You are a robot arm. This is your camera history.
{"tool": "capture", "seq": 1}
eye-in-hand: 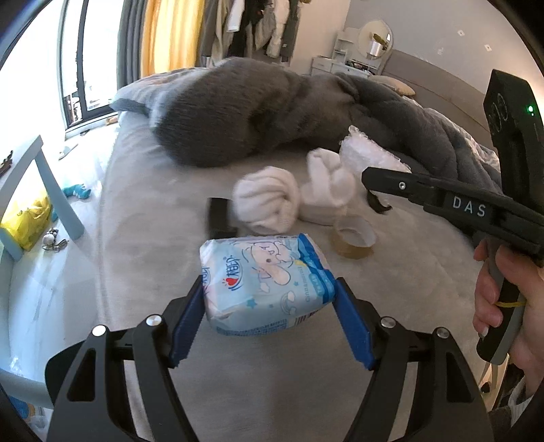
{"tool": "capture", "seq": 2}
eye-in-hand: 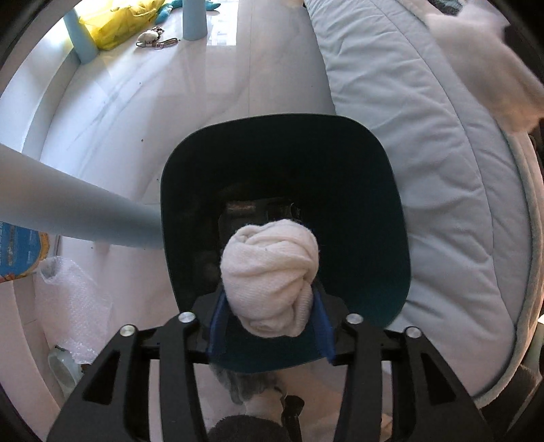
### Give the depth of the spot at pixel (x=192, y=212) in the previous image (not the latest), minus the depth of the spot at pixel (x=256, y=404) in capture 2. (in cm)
-10.0cm

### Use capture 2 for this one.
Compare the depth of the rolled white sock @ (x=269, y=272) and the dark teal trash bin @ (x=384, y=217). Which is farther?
The dark teal trash bin

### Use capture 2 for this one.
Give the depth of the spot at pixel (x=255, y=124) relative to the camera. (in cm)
Approx. 17.3cm

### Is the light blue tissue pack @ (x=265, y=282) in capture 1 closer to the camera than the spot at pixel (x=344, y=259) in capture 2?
Yes

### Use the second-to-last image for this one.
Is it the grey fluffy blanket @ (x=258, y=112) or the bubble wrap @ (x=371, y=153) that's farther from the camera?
The grey fluffy blanket

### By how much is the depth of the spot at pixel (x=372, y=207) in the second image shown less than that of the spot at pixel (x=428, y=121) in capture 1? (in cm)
5.6cm

